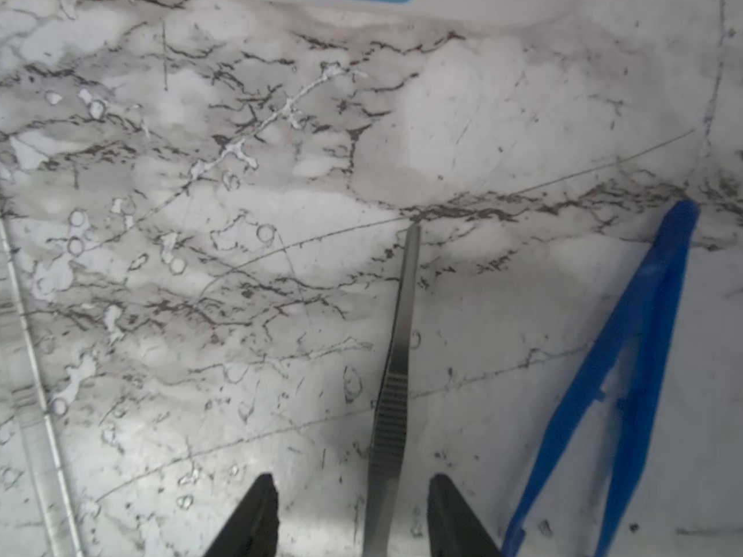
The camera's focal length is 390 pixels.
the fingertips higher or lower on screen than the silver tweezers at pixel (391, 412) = Lower.
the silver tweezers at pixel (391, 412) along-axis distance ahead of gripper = 2.5 centimetres.
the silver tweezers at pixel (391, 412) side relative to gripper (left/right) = Right.
